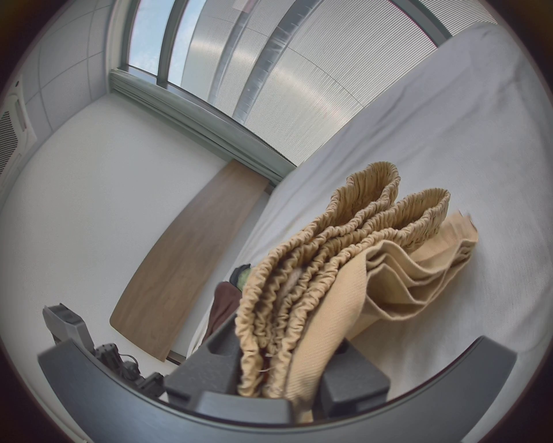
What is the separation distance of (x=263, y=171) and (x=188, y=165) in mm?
637

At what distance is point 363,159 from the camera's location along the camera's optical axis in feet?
1.099

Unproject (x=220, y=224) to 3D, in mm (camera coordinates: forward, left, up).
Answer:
(983, 376, -17)

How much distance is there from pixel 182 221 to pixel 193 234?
11.8 cm

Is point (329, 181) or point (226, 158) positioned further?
point (226, 158)

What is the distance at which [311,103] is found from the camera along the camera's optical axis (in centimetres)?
79.7

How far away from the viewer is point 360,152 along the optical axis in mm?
369

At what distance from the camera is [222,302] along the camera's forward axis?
44.6 centimetres

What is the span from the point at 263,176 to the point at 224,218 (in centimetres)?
54.2

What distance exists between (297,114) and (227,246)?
1.014 m

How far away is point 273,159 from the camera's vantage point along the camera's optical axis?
1126 millimetres

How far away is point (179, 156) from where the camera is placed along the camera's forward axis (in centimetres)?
107.2

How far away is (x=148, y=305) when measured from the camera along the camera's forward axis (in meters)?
0.600

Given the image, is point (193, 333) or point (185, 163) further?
point (185, 163)

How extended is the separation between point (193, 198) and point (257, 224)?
49.0 cm

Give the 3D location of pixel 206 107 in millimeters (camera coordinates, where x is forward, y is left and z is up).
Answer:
(1014, 592, 972)

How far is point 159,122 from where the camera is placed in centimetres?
106.4

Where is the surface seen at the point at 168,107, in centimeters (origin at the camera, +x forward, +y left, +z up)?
(92.7, 94.4, 99.7)

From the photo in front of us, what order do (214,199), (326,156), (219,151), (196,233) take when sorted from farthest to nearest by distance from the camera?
(219,151)
(214,199)
(196,233)
(326,156)

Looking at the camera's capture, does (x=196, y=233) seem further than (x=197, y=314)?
Yes

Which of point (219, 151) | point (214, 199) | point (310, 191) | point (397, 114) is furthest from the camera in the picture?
point (219, 151)

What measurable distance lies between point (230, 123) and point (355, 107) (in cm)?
91.9

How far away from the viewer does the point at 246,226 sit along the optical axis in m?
1.072
